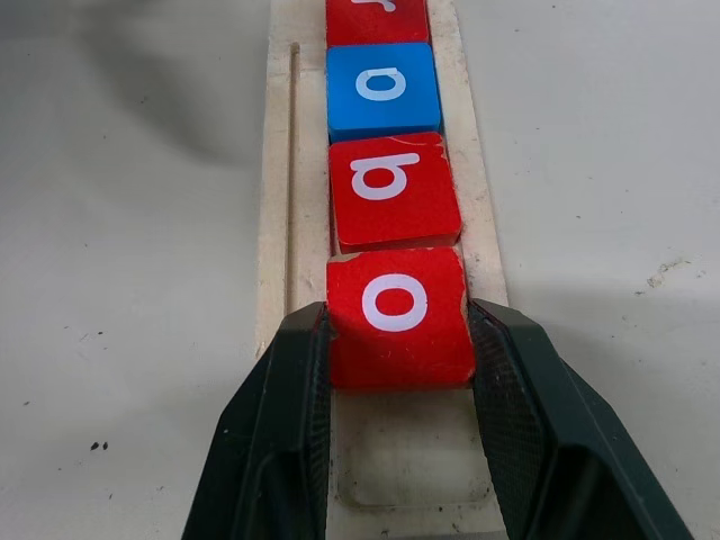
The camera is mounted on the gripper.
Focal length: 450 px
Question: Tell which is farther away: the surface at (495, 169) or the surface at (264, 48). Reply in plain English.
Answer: The surface at (264, 48) is the more distant one.

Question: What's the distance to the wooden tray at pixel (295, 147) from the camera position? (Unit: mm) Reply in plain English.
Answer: Its depth is about 125 mm.

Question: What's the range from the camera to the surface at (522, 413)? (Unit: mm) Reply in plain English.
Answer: Depth: 66 mm.

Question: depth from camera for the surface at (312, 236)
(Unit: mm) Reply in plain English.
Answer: The depth is 113 mm.

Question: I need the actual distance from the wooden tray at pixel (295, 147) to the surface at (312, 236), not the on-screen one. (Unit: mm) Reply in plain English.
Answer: The distance is about 29 mm.

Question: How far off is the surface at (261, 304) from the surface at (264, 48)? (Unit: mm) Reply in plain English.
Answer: Roughly 89 mm in a straight line.

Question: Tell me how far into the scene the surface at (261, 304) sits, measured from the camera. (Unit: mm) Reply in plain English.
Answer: Roughly 109 mm.

